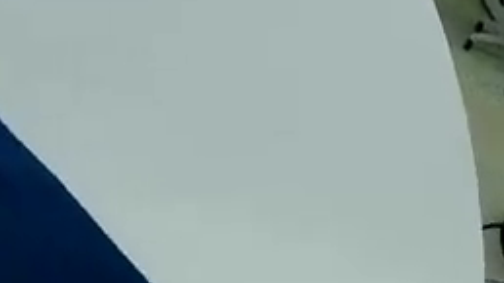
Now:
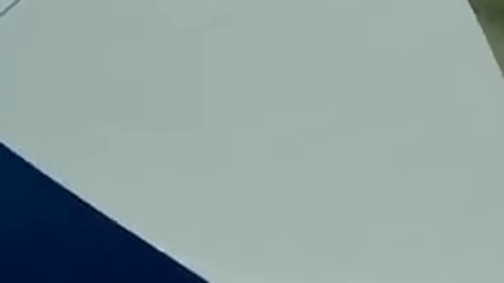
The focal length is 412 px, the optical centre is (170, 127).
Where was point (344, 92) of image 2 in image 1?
[332, 54]
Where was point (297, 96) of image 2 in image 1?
[294, 50]
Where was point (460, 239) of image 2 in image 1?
[419, 186]
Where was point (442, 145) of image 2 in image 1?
[408, 112]
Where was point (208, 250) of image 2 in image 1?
[224, 163]
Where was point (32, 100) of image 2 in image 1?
[49, 15]
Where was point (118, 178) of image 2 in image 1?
[141, 94]
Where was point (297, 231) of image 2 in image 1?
[296, 157]
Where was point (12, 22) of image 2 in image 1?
out of view
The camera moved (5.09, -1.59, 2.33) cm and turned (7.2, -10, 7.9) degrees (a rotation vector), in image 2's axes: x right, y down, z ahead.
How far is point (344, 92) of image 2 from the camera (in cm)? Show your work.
In image 1: (332, 54)
Lens distortion: too large to triangulate
Depth by eye ≈ 23.3 cm
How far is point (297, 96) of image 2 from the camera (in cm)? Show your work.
In image 1: (294, 50)
Lens distortion: too large to triangulate
Depth by eye ≈ 23.6 cm
